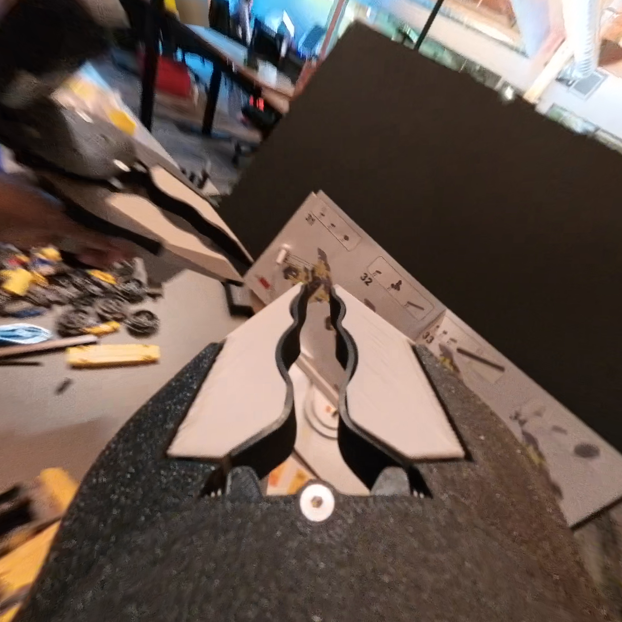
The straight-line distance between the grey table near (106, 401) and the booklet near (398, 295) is 33.4cm.
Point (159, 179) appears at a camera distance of 23.7cm.
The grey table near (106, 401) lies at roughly 33.4cm from the camera.
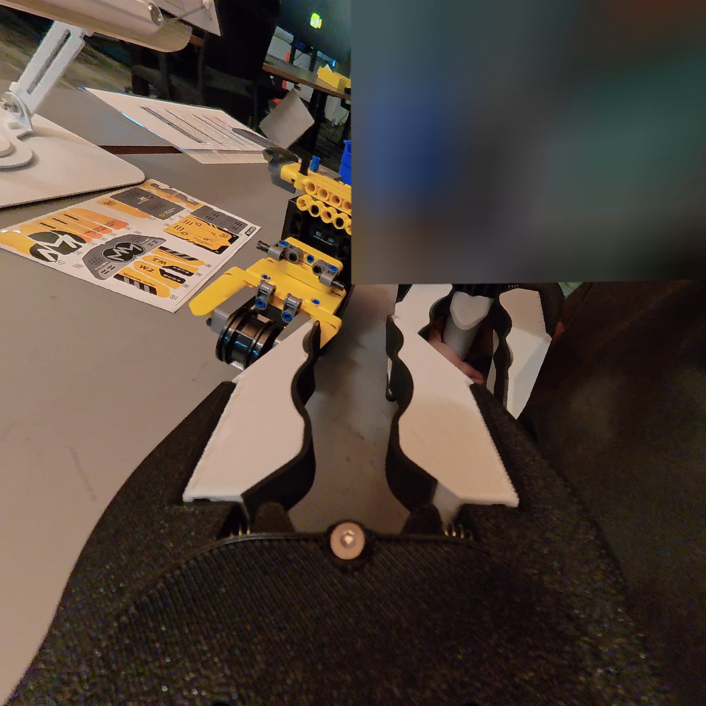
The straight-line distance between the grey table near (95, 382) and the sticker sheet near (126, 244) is 14.5cm.
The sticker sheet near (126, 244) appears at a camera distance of 25.0cm.
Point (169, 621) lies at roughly 4.3cm from the camera.
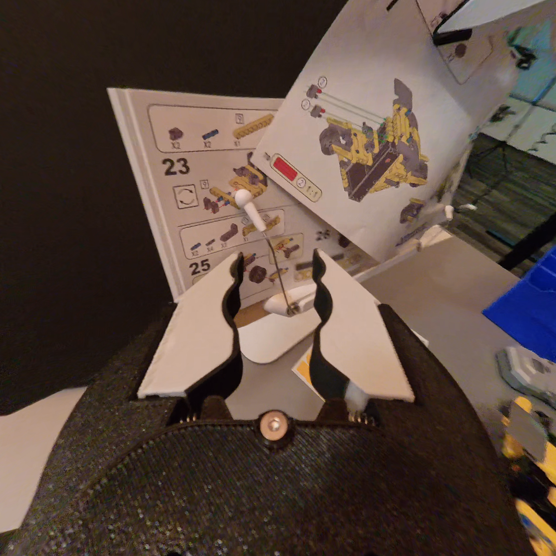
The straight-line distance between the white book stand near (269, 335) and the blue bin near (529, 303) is 41.1cm.
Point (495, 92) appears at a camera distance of 16.3cm.
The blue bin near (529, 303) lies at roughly 36.6cm from the camera.
